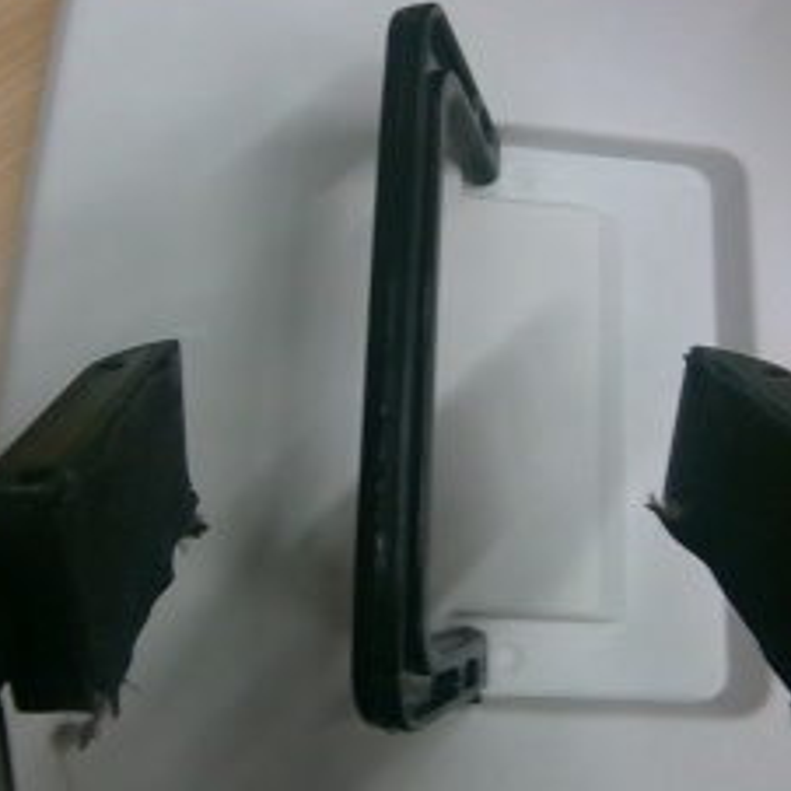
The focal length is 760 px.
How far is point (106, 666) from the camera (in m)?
0.075
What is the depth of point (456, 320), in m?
0.149
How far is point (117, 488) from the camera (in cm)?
7.8
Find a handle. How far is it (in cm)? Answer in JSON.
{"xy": [400, 302], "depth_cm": 10.0}
